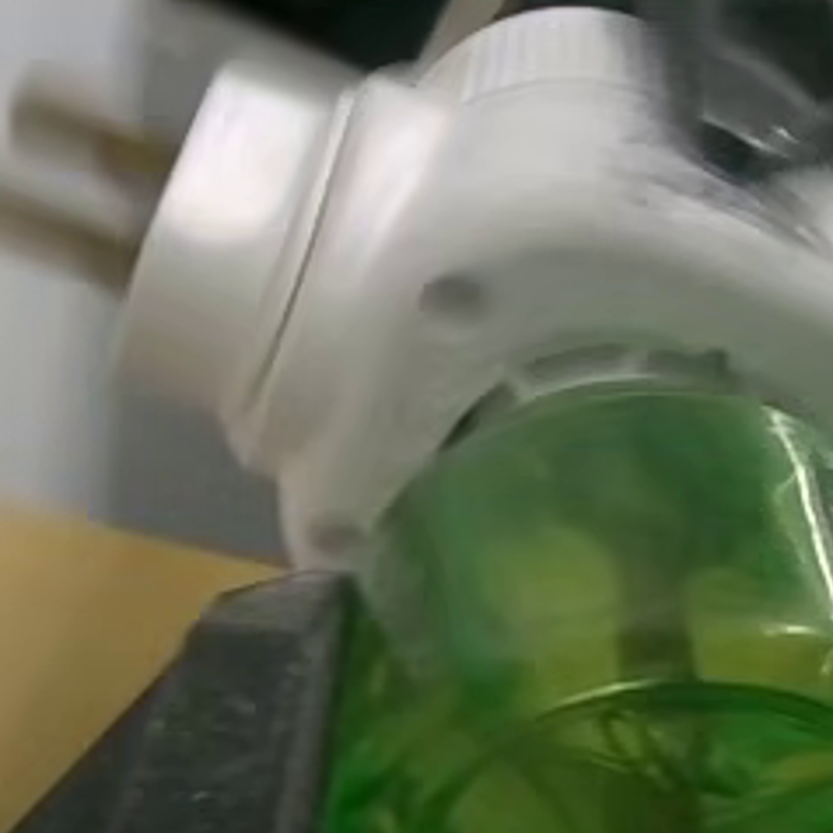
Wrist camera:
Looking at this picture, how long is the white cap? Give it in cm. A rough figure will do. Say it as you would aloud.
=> Three centimetres.
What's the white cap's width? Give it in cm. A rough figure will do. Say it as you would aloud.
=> One centimetre.
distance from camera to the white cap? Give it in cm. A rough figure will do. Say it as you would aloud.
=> Eleven centimetres.
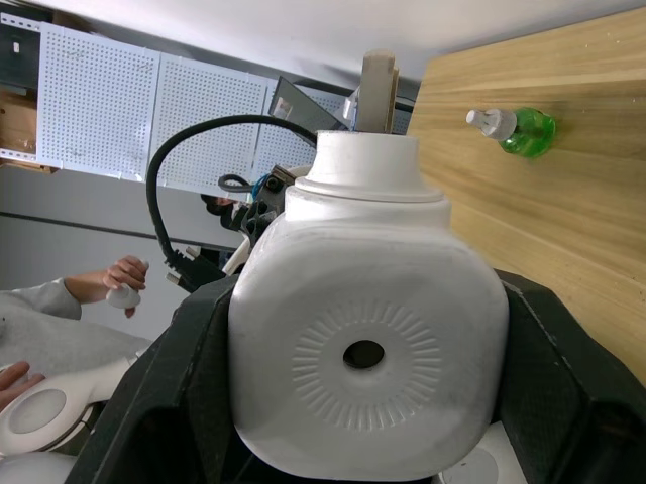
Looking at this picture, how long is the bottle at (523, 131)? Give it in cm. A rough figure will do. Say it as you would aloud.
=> Eight centimetres.
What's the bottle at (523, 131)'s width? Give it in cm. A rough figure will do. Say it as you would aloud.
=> Four centimetres.
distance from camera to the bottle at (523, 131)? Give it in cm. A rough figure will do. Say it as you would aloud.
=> Thirty-six centimetres.
